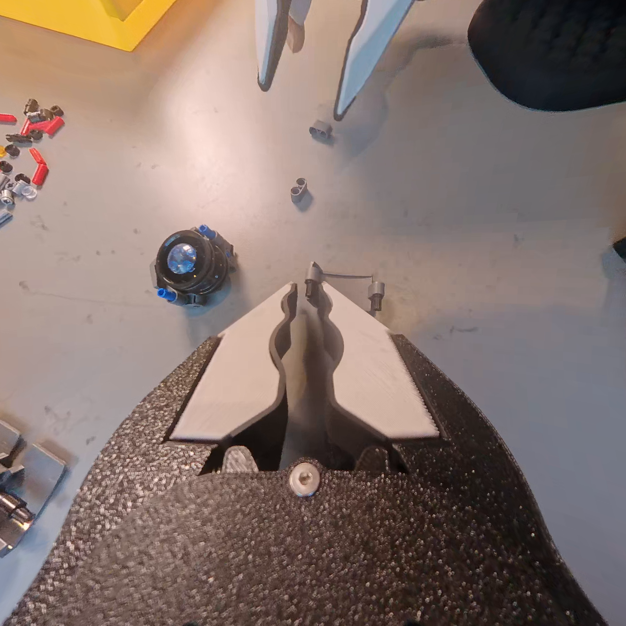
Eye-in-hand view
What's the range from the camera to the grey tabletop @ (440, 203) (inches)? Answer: 7.0
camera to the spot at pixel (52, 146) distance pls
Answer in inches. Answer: 7.9
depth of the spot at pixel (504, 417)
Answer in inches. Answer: 5.5
